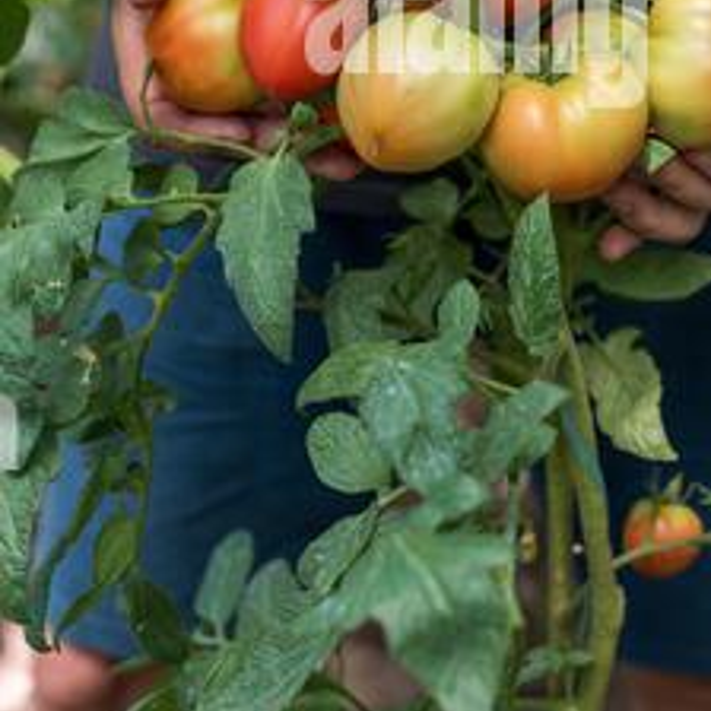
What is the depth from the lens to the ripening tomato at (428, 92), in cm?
74.4
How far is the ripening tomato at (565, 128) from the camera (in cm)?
77.2
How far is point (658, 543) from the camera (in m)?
1.02
